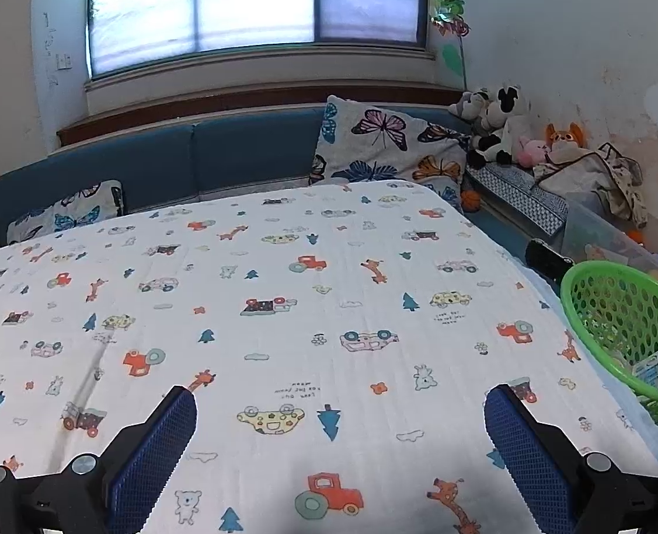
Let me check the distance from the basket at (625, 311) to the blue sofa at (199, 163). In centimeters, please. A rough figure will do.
136 cm

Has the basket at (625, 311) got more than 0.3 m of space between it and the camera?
yes

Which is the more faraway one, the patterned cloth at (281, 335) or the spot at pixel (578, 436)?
the patterned cloth at (281, 335)

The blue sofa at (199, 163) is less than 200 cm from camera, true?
yes

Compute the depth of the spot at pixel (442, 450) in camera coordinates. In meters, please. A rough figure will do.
0.23 m

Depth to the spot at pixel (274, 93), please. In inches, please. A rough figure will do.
58 in

